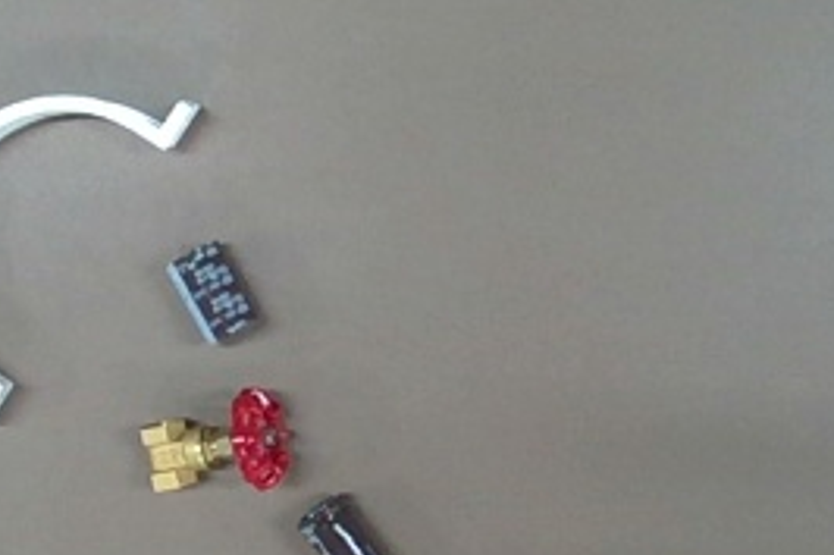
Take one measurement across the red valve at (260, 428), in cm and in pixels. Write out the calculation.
Actual size ≈ 4.8 cm
Opposite edges: (260, 390), (260, 487)
Size in the image = 487 − 390 = 97 px
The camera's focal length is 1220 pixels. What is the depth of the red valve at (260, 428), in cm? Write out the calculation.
Distance from the camera = focal length × actual size / size in the image = 1220 × 4.8 / 97 = 60.4 cm
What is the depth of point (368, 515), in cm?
65.0
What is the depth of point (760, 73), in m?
0.611
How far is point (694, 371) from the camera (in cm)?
63.1
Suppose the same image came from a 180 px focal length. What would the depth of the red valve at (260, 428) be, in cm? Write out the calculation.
Distance from the camera = focal length × actual size / size in the image = 180 × 4.8 / 97 = 8.9 cm
